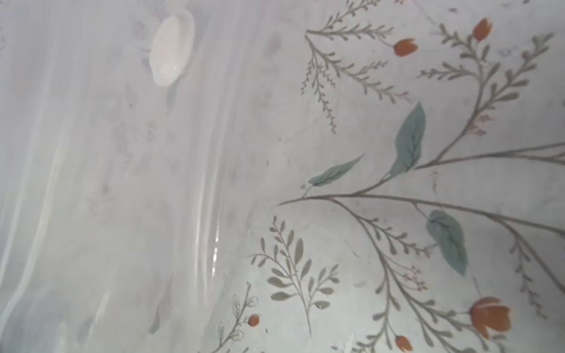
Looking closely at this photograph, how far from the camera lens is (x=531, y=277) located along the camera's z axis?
132 millimetres

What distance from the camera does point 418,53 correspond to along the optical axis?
0.17m

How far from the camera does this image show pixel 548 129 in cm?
14.0

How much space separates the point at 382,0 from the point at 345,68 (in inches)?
1.24

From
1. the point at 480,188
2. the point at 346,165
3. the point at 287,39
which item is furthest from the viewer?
the point at 287,39

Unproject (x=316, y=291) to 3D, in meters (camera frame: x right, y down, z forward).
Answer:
(0.015, 0.050, 0.175)

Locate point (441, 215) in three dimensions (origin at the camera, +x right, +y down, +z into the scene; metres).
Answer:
(0.058, 0.014, 0.152)

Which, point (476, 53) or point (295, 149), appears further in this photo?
point (295, 149)

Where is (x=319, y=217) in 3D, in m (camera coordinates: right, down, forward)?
(0.016, 0.019, 0.184)

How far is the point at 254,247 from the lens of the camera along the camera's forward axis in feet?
0.67

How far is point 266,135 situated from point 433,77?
87mm

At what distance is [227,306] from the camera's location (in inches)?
8.13

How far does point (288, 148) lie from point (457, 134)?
0.08m

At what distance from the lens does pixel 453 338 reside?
14.0cm

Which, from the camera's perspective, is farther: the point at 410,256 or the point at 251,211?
the point at 251,211

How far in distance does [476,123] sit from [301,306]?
101mm

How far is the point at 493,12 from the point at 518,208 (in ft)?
0.23

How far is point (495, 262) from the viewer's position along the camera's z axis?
0.14 meters

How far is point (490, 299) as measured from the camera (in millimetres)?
137

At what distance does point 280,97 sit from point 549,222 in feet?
0.43

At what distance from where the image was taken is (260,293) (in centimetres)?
19.5

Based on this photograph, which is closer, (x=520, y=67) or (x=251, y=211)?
(x=520, y=67)

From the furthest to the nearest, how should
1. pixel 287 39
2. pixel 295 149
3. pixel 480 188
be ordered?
pixel 287 39, pixel 295 149, pixel 480 188
